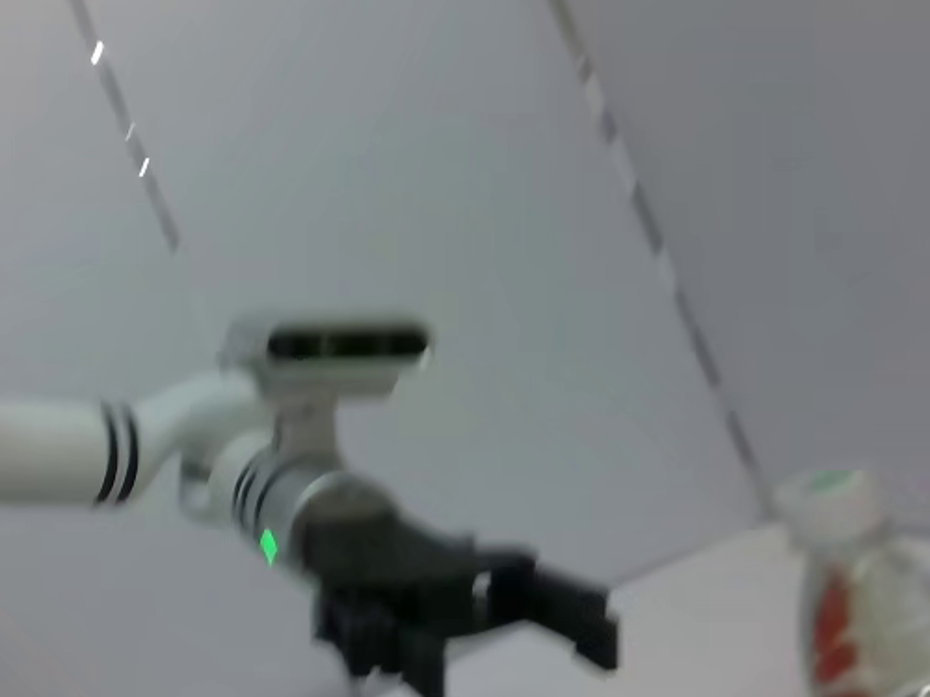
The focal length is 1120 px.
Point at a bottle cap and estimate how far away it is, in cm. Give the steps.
Location: (832, 506)
Edges: (820, 472), (840, 542)
Size in the image = sqrt((840 - 820)^2 + (542 - 472)^2) = 73 px
Actual size: about 2.4 cm
Distance = focal length * actual size / size in the image = 1120 * 2.4 / 73 = 36.8 cm
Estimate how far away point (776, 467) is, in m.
0.957
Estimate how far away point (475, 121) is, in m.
0.998
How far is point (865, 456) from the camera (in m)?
0.839
